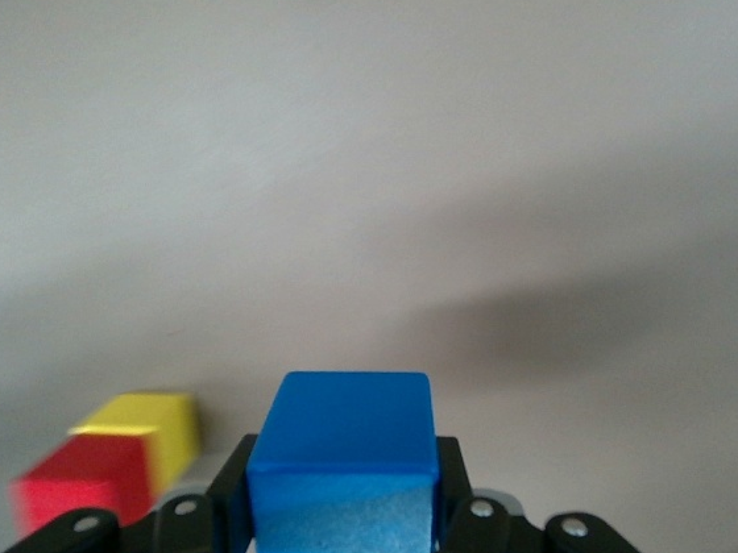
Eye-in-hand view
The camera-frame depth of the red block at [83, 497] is 26.8 cm.
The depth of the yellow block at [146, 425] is 31.8 cm.
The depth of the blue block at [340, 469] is 13.0 cm.
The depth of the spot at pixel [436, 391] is 33.5 cm.
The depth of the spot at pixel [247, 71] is 30.4 cm.
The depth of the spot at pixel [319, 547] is 13.4 cm.
